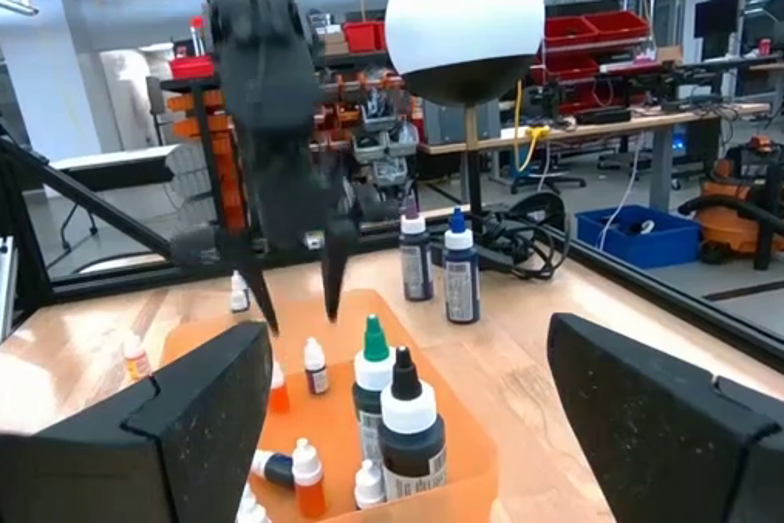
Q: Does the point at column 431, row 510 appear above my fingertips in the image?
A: No.
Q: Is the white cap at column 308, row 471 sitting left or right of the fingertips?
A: For the white cap at column 308, row 471, it's left.
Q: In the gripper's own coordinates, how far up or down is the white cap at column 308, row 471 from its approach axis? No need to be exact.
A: About 17 cm down.
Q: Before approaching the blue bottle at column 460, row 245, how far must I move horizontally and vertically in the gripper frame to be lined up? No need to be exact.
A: The in-plane displacement from the gripper axis to the blue bottle at column 460, row 245 amounts to 8 cm to the right and 12 cm down.
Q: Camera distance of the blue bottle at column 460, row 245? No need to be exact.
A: Depth: 49 cm.
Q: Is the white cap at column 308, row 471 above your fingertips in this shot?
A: No.
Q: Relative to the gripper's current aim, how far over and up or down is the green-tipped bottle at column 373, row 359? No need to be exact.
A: Shift 1 cm to the left and 10 cm down.
